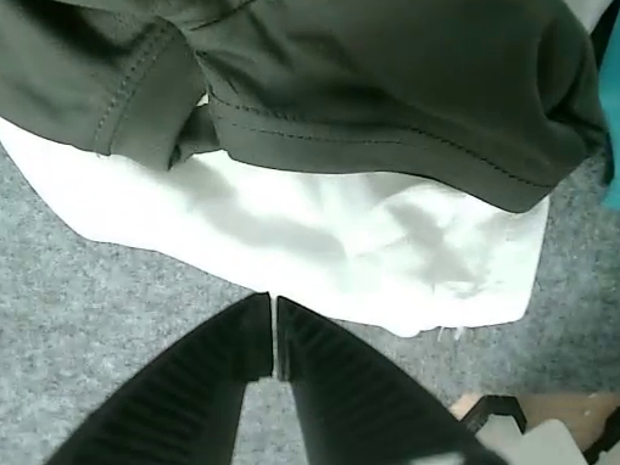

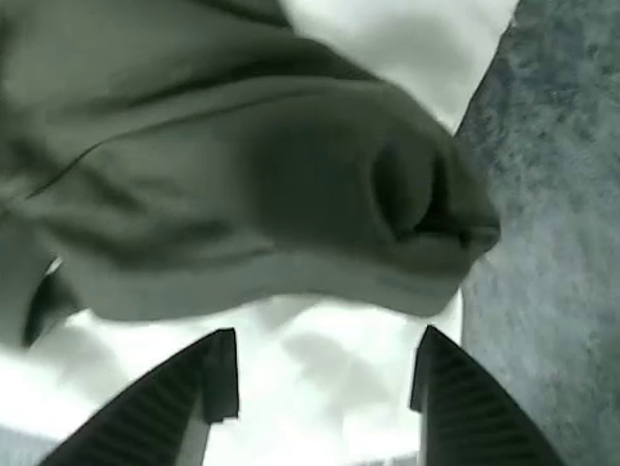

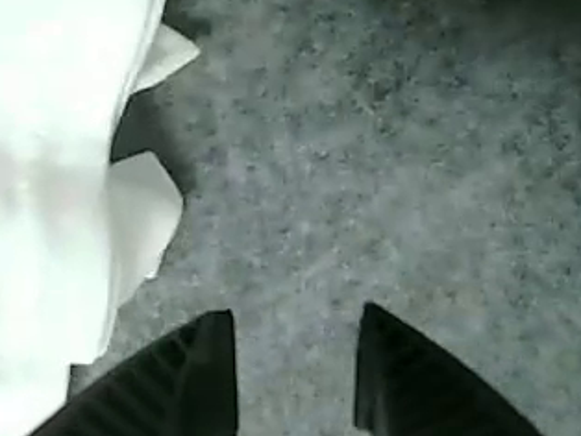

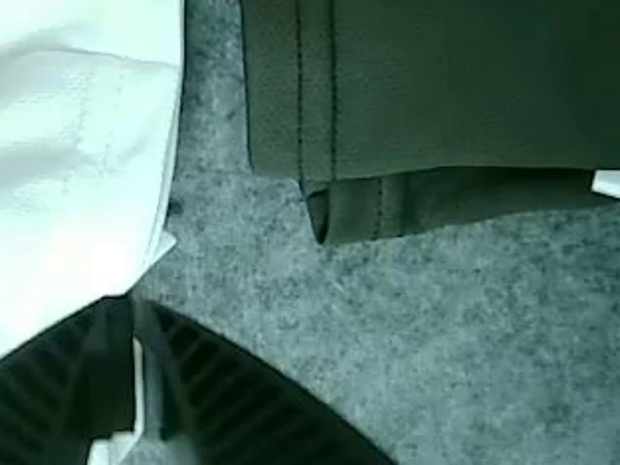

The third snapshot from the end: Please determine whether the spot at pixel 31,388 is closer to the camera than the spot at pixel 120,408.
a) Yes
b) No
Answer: b
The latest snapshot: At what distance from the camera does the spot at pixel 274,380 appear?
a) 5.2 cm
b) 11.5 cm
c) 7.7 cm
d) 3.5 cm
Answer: b
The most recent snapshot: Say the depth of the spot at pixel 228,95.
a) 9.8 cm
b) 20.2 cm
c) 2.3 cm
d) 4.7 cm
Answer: b
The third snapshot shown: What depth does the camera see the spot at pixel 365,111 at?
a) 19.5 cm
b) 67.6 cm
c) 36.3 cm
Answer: a
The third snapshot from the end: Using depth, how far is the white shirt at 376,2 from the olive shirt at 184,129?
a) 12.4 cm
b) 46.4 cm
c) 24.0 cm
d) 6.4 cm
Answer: d
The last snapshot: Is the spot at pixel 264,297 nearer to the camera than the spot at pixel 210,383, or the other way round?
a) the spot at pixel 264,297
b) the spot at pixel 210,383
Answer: b
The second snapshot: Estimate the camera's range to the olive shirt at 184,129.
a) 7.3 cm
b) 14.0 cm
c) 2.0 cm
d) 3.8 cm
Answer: b
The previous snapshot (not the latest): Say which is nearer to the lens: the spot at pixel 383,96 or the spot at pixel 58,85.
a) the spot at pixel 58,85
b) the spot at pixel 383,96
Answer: a
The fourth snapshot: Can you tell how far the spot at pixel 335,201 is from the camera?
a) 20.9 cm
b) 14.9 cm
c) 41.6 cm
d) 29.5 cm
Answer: a
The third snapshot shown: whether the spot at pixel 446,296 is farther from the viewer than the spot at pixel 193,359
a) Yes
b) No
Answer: a
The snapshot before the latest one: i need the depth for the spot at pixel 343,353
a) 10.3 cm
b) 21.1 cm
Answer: b
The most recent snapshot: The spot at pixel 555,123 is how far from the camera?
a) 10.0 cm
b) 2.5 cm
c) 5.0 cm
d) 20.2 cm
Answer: d
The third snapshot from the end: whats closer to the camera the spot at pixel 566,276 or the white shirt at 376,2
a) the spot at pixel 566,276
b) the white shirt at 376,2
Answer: b
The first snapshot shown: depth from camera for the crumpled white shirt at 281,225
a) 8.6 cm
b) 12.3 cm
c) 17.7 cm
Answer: c
